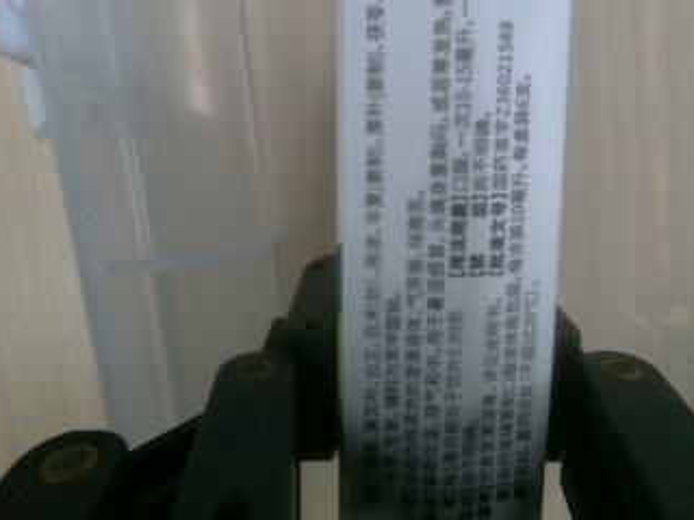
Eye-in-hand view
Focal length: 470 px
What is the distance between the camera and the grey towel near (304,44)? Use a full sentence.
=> I don't see the grey towel anywhere in the frame.
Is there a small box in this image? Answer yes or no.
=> Yes.
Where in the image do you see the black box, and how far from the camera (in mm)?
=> I don't see any black box in this image.
